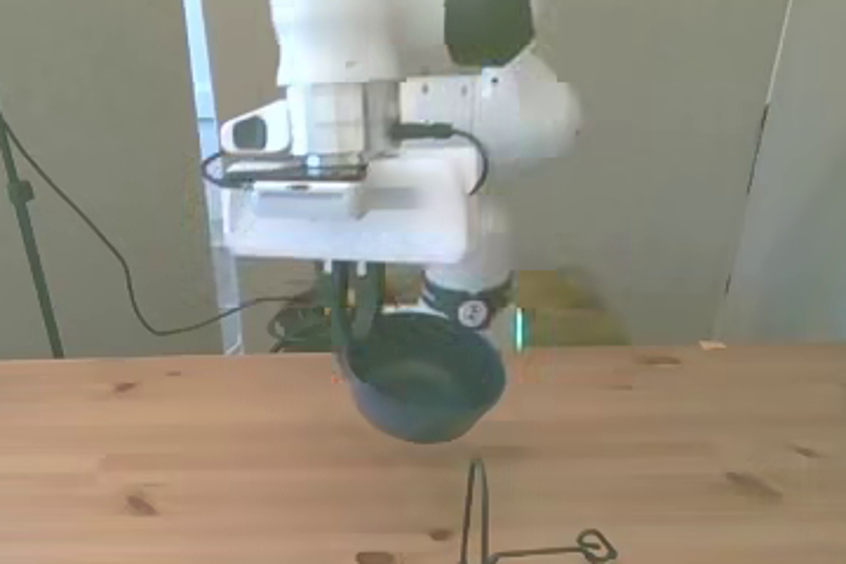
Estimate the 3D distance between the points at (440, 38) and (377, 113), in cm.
8.9
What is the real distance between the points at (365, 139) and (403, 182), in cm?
4.0
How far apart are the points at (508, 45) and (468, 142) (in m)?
0.094
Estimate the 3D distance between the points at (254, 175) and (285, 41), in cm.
10.1
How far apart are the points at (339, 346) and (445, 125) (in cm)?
18.6
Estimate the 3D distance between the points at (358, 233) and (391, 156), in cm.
6.1
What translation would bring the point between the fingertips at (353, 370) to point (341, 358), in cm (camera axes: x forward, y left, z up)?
-1.2, 1.0, 0.9
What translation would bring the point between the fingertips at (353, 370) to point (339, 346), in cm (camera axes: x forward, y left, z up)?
-1.5, 1.1, 1.8
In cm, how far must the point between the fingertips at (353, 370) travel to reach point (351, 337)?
3.4
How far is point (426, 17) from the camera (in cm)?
65.6
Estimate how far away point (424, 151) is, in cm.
63.5
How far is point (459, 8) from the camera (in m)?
0.644
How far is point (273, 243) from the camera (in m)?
0.706
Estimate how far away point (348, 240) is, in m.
0.678
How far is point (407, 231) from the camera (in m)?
0.655
